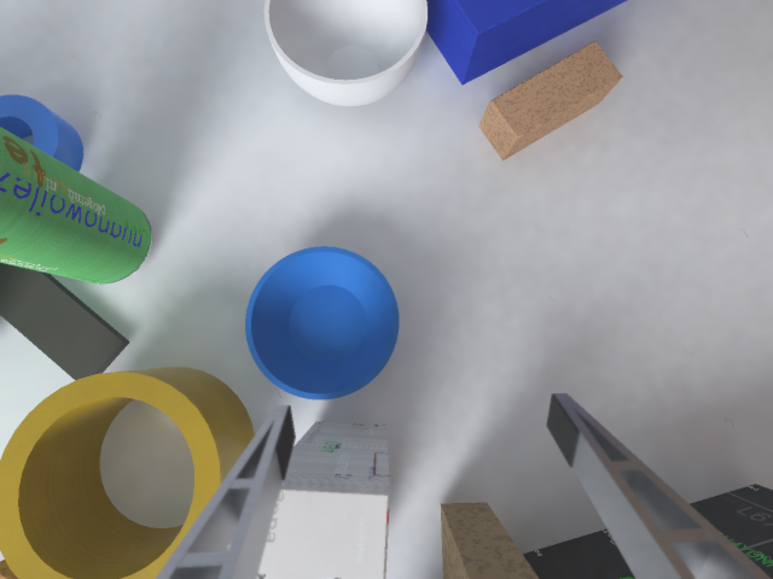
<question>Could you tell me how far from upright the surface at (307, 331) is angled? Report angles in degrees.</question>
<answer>90</answer>
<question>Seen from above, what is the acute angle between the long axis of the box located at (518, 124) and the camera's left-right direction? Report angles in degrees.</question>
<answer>32</answer>
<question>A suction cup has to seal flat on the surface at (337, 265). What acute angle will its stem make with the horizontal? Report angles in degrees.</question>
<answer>36</answer>
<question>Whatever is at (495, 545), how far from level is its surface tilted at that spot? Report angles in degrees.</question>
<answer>90</answer>
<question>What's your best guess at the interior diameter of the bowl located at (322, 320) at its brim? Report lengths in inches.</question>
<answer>2.9</answer>
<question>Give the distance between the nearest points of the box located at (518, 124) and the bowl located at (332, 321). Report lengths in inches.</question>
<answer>4.3</answer>
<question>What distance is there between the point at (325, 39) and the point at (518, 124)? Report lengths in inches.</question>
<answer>5.4</answer>
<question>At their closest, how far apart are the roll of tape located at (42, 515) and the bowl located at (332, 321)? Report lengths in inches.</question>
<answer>1.0</answer>
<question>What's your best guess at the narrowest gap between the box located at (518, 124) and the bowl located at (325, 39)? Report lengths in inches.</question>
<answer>1.9</answer>
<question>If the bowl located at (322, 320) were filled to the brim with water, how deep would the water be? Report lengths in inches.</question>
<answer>0.8</answer>
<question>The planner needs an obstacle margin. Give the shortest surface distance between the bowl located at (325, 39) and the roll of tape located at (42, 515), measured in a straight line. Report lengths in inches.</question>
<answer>6.6</answer>
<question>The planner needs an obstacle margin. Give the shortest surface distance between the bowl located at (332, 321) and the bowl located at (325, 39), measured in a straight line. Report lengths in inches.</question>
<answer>3.3</answer>
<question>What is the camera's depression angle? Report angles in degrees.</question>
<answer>81</answer>
